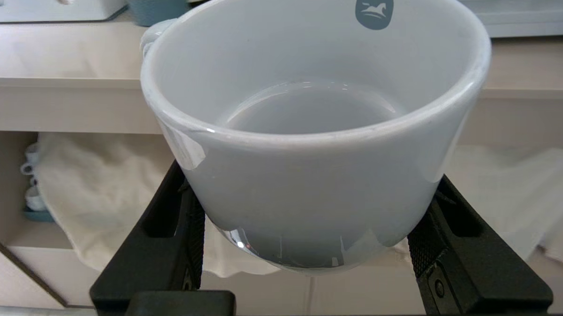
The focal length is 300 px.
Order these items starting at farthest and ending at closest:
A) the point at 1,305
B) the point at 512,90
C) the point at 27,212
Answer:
1. the point at 1,305
2. the point at 27,212
3. the point at 512,90

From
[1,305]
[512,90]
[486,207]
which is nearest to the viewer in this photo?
[512,90]

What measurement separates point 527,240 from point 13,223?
52.03 inches

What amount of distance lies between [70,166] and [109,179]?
0.12m

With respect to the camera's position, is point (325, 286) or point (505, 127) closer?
point (505, 127)

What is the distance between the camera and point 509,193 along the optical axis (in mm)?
673

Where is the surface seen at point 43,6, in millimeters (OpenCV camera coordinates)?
(-490, -311, 618)

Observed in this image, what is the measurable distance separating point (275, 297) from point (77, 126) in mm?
693

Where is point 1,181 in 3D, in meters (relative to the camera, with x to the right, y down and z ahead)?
(-0.732, 0.062, 0.778)

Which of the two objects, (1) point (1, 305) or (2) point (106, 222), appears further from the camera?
(1) point (1, 305)

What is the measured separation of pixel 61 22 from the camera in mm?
642

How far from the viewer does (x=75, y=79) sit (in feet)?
1.45

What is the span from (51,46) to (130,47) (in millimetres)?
148

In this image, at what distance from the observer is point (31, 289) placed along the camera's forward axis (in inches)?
36.42

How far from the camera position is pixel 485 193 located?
0.68 meters

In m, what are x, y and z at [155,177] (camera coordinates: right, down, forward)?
(-0.301, 0.046, 0.725)

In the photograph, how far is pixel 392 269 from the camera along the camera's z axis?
754 millimetres

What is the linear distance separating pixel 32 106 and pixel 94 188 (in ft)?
1.10

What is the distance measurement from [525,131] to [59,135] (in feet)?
3.33

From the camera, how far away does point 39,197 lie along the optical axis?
32.32 inches

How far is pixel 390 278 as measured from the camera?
0.78 meters

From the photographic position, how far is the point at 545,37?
535 mm

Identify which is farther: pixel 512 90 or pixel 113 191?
pixel 113 191
